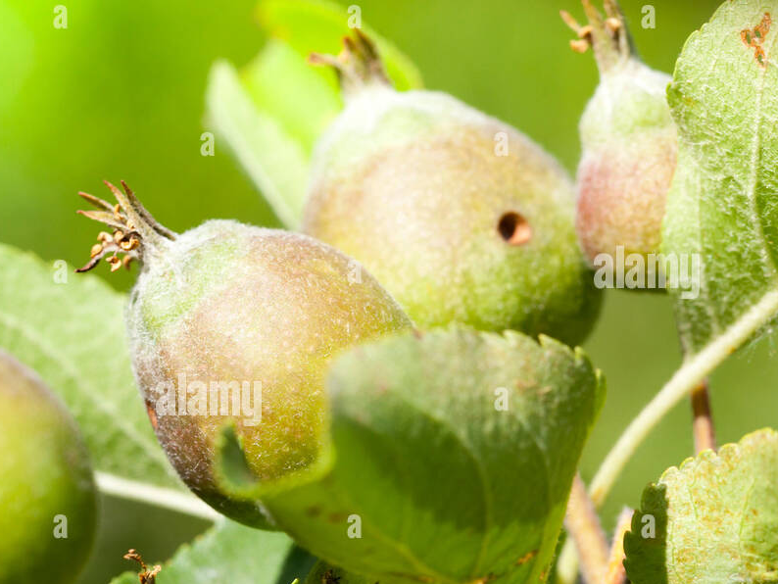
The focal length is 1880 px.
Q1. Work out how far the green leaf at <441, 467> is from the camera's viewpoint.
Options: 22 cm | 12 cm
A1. 12 cm

